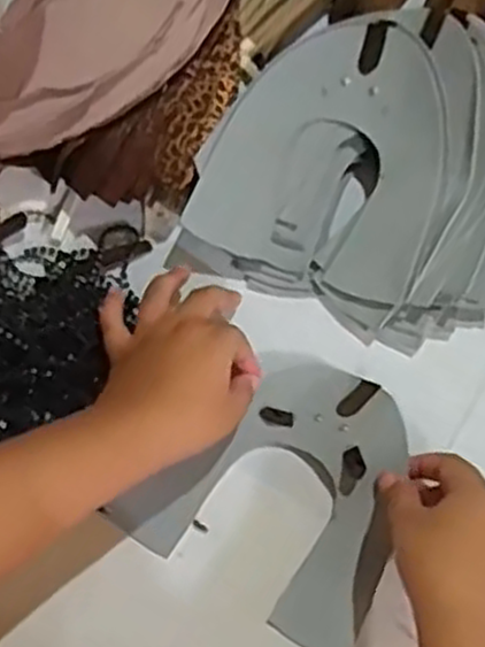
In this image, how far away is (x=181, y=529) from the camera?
1.586 feet

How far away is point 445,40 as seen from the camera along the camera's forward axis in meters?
0.542

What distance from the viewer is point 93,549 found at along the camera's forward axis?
479 millimetres

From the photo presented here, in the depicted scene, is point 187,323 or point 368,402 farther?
point 368,402

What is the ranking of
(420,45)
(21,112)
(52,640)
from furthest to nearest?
(420,45), (21,112), (52,640)

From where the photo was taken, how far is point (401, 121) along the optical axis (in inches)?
21.81

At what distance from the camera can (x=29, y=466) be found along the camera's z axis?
1.217ft

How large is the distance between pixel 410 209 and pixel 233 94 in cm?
13.0

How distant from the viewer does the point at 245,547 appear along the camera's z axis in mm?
484

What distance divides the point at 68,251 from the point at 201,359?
0.149 metres

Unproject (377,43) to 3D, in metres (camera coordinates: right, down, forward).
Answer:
(0.082, -0.171, 0.561)

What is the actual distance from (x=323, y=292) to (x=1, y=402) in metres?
0.214

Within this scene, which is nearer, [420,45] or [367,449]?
[367,449]

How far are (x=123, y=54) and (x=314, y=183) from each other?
0.144 m

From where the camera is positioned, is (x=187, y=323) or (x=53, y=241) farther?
(x=53, y=241)

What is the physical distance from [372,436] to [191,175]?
0.191 meters

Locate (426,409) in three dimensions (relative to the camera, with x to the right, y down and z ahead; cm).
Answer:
(11.4, 5.5, 52.8)

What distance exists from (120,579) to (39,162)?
25.7 centimetres

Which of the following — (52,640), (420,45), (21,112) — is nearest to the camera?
(52,640)

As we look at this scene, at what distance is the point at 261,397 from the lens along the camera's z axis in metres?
0.520

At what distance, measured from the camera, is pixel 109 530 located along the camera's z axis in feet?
1.580

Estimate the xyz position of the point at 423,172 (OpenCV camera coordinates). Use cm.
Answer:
(11.0, -9.0, 54.5)

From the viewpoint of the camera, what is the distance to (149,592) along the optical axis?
0.466 meters
